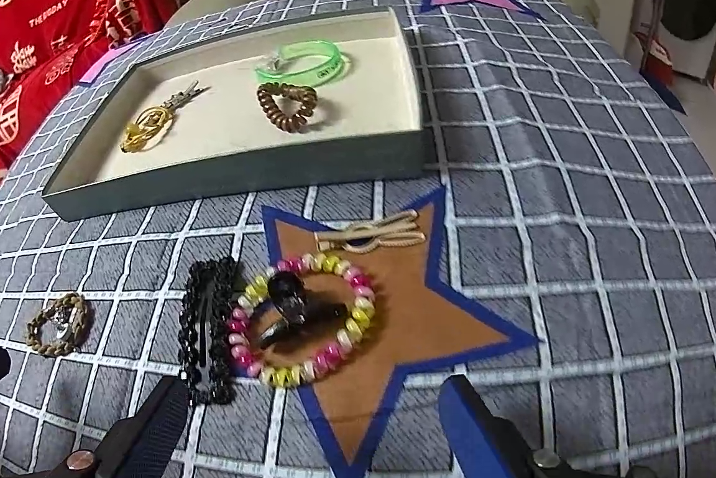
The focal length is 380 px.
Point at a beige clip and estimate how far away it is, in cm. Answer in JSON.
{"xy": [396, 231], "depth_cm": 19.5}
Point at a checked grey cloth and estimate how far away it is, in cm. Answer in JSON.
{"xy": [593, 225], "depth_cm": 16.9}
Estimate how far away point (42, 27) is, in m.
1.201
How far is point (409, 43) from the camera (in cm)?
30.2
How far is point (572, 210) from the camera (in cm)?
17.6
